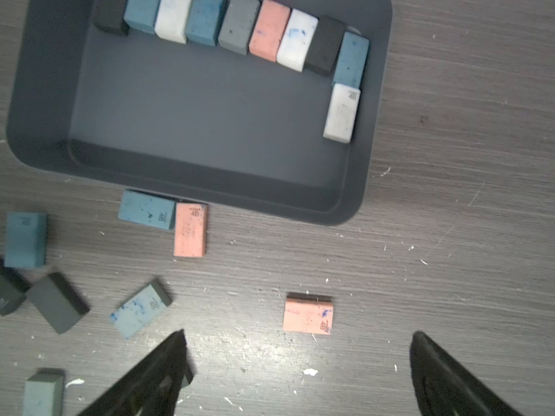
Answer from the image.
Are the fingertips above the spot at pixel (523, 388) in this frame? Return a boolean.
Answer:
True.
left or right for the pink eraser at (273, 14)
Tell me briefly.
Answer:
The pink eraser at (273, 14) lies to the gripper's left.
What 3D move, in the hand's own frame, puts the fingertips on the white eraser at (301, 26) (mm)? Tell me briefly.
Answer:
It's 5mm left, 131mm up and 191mm forward in the gripper's frame.
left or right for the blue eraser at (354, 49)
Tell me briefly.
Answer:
The blue eraser at (354, 49) lies to the gripper's right.
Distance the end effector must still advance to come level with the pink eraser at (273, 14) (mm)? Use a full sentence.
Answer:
Along the tool axis, the pink eraser at (273, 14) sits beyond the tool tip by 194mm.
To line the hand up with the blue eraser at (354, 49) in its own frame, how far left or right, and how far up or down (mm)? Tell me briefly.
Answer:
The gripper should go 43mm right and 114mm up.
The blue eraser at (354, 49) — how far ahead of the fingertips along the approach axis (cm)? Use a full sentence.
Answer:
To be level with the blue eraser at (354, 49), the gripper must still advance 18.6cm.
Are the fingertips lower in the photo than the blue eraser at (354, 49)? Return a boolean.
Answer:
True.
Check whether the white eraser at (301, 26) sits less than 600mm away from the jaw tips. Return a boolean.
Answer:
true
